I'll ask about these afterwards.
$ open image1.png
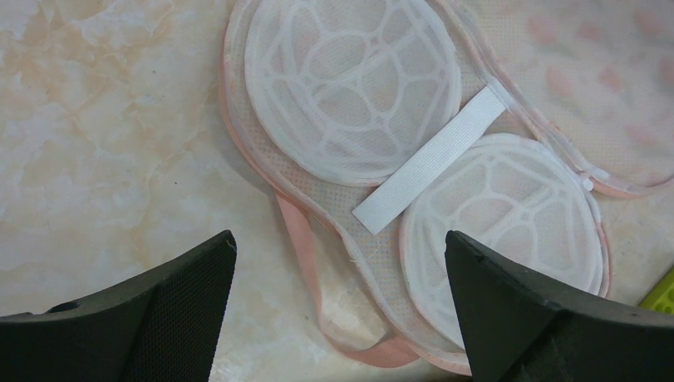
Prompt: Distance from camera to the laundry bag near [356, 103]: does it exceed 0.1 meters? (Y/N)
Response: Y.

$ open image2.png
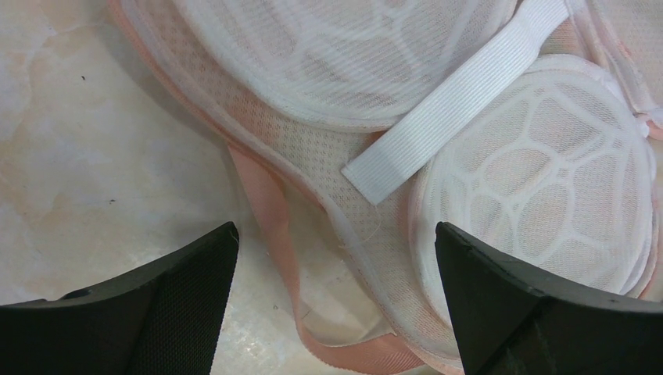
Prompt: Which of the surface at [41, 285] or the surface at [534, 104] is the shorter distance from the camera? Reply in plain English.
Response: Out of the surface at [41, 285] and the surface at [534, 104], closest to the camera is the surface at [41, 285].

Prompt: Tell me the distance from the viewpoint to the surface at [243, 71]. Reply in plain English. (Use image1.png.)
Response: From where the picture was taken, the surface at [243, 71] is about 0.219 meters away.

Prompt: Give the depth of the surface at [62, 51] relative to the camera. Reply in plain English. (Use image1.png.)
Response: From the lens, the surface at [62, 51] is about 0.233 meters away.

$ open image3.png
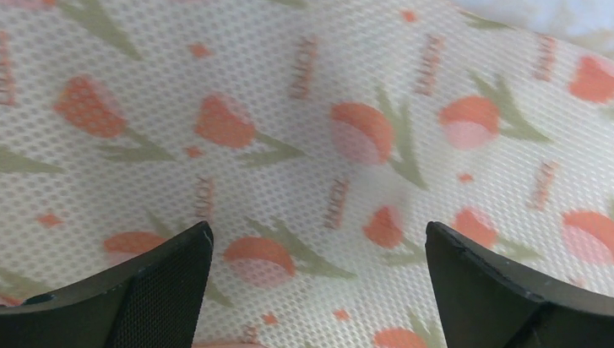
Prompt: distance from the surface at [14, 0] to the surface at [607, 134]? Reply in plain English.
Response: The surface at [14, 0] and the surface at [607, 134] sit about 0.213 meters from each other.

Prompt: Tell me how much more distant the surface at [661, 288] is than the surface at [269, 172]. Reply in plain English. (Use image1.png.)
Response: The distance from the camera to the surface at [661, 288] exceeds that to the surface at [269, 172] by 0.061 meters.

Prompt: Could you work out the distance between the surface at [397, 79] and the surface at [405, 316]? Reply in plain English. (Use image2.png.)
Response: Measured point to point, the surface at [397, 79] and the surface at [405, 316] are 0.110 meters apart.

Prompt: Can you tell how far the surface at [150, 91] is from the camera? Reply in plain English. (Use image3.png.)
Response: Looking through the camera, the surface at [150, 91] is about 0.125 meters away.

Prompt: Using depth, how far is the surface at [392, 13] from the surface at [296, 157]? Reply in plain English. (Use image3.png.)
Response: From the surface at [392, 13] to the surface at [296, 157] it is 0.062 meters.

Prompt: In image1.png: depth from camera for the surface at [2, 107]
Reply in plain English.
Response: The surface at [2, 107] lies at roughly 0.226 meters from the camera.

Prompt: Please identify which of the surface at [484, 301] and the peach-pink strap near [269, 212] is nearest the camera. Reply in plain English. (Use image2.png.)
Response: The surface at [484, 301] and the peach-pink strap near [269, 212] differ in depth, and the closer of them is the surface at [484, 301].

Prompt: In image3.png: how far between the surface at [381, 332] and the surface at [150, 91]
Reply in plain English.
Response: The segment joining the surface at [381, 332] and the surface at [150, 91] has a length of 0.135 meters.

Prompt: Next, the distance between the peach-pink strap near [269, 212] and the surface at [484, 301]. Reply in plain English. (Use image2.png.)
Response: Between the peach-pink strap near [269, 212] and the surface at [484, 301], the distance is 0.093 meters.

